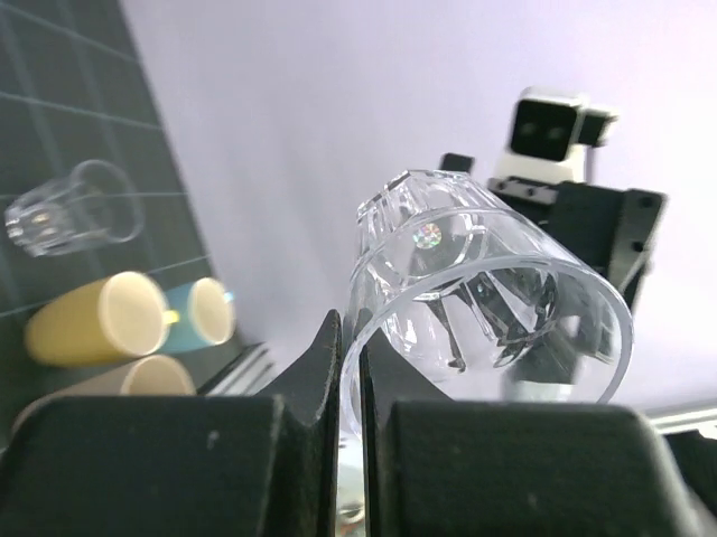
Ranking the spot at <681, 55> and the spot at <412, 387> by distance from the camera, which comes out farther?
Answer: The spot at <681, 55>
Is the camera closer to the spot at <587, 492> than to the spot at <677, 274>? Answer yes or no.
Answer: Yes
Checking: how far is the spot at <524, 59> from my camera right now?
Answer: 26 inches
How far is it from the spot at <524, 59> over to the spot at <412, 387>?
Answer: 29 inches
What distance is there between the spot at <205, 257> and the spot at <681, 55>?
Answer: 31 inches
